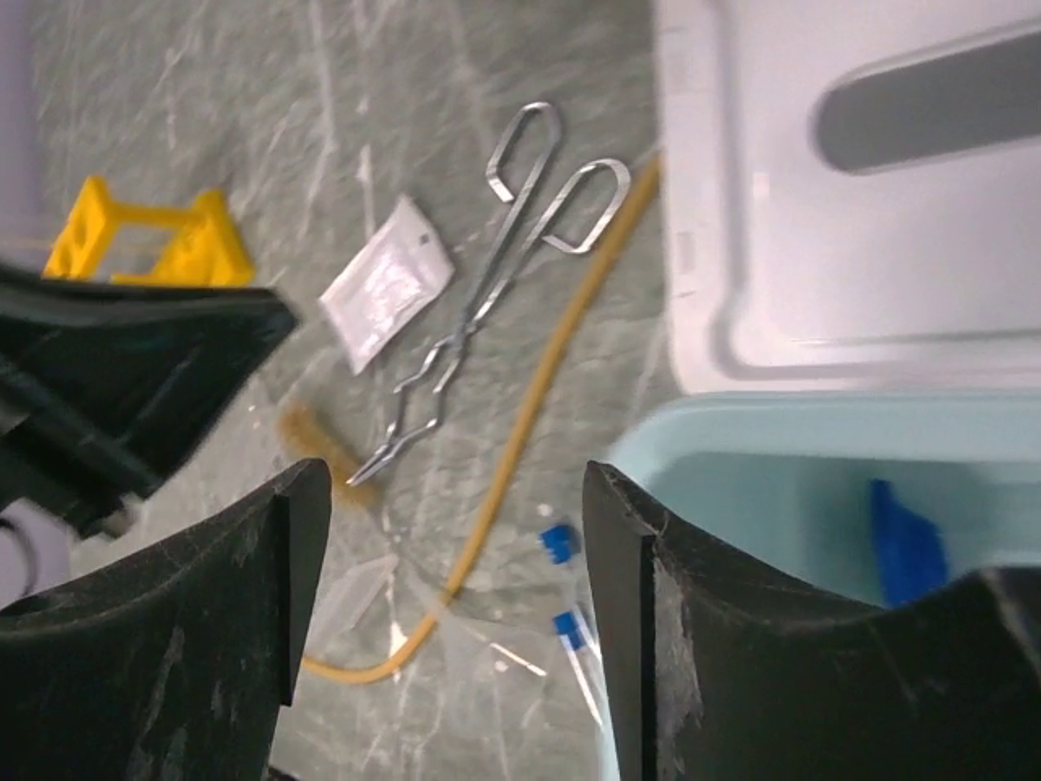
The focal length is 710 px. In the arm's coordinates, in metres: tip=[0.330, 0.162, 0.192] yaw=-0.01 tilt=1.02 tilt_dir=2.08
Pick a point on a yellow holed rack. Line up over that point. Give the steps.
Yellow holed rack: pixel (204, 261)
Spot straight below the gripper: (741, 420)
Offset right in the image ≈ -0.388 m
Offset up in the image ≈ 0.096 m
Image right, in the arm's axes = (cos(yaw), sin(yaw)) = (cos(-0.01), sin(-0.01)) = (1.000, -0.010)
Image up, in the arm's axes = (-sin(yaw), cos(yaw)) = (0.010, 1.000)
Move = offset right * image right + offset up * image up = -0.388 * (1.000, -0.010) + 0.096 * (0.010, 1.000) = (-0.387, 0.100) m
New position = tip + move = (0.330, 0.162) + (-0.387, 0.100) = (-0.057, 0.262) m
Length of the move = sqrt((-0.387)^2 + 0.100^2) = 0.400 m
Lined up to begin with (within 0.02 m)? 0.400 >= 0.02, so no
